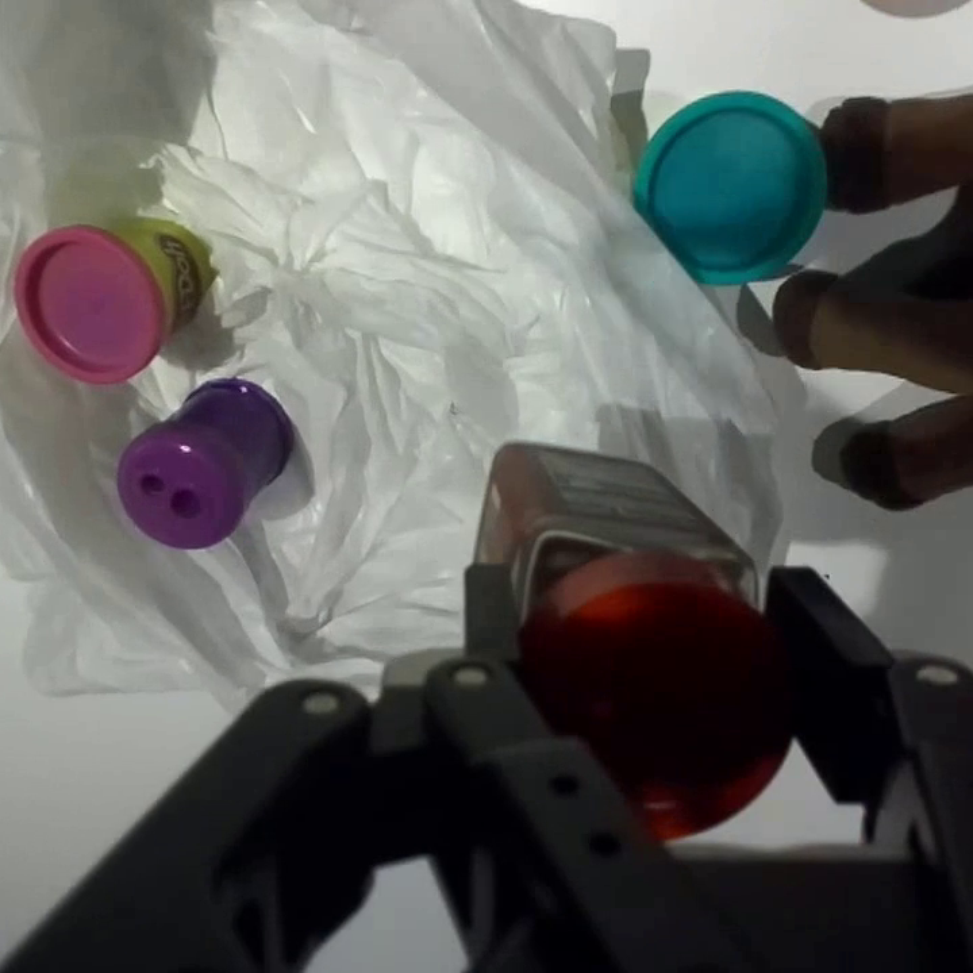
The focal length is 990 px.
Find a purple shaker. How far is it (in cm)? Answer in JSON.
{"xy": [204, 461], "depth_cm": 32.6}
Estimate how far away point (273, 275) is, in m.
0.344
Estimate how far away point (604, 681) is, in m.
0.146
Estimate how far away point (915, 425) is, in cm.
31.6
